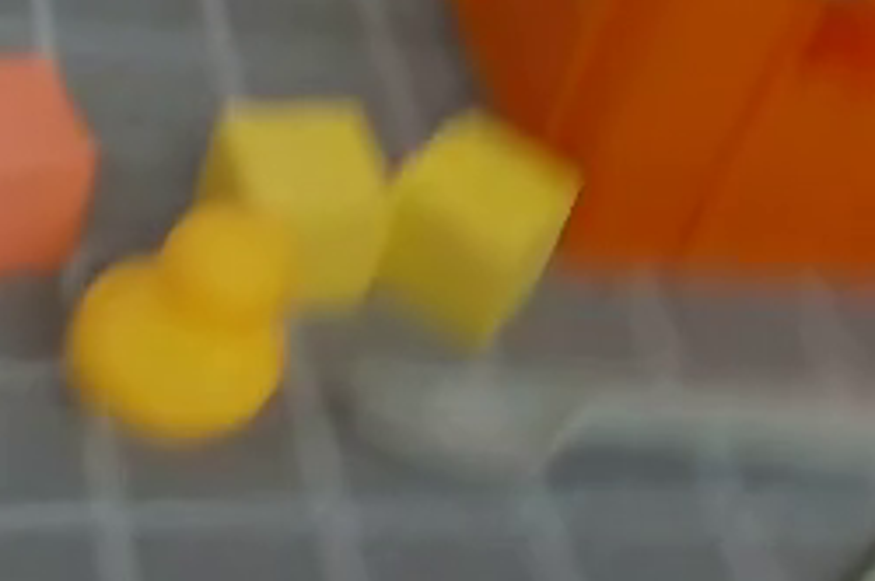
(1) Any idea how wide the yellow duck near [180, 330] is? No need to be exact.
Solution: 5 centimeters
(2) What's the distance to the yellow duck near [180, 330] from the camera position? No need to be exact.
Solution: 46 centimeters
